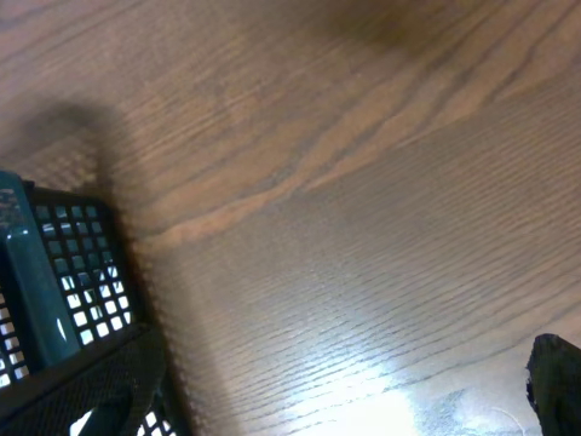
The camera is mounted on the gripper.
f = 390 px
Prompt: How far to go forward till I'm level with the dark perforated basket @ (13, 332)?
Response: The dark perforated basket @ (13, 332): 0.171m.

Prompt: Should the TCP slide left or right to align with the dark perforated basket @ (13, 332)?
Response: Confirmed: left.

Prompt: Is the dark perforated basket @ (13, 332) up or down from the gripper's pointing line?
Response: Shift down.

